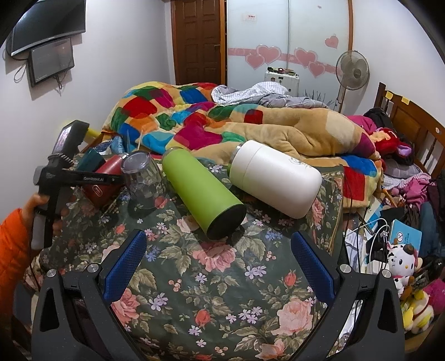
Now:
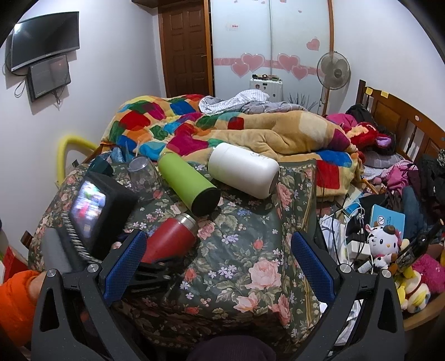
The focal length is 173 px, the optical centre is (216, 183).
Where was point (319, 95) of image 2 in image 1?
[336, 95]
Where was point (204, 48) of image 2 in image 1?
[217, 37]
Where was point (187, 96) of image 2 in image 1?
[198, 84]
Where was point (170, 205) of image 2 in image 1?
[176, 219]
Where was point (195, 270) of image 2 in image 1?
[208, 313]
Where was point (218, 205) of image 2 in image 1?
[241, 224]
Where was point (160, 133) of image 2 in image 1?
[167, 123]
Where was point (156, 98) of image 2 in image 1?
[164, 85]
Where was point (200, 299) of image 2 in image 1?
[214, 347]
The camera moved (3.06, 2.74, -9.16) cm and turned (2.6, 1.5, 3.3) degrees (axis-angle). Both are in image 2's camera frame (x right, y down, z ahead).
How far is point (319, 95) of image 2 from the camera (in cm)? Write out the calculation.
In image 1: (336, 95)
Lens distortion: too large to triangulate
Estimated depth ~ 172.4 cm
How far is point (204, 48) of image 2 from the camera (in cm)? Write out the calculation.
In image 1: (217, 37)
Lens distortion: too large to triangulate
Estimated depth ~ 205.5 cm
